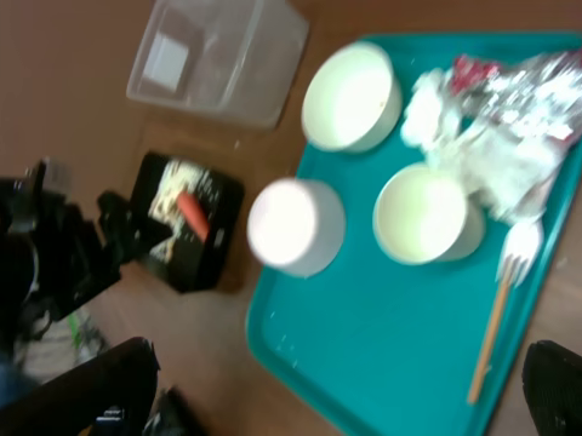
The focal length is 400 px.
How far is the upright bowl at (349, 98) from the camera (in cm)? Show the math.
True span ≈ 11.9 cm
Opposite edges: (349, 152), (355, 43)
Apparent span = sqrt((355 - 349)^2 + (152 - 43)^2) = 109 px
Distance = focal length * true span / apparent span = 400 * 11.9 / 109 = 43.7 cm
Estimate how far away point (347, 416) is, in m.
0.396
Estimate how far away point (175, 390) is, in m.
0.587
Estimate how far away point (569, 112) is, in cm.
30.3
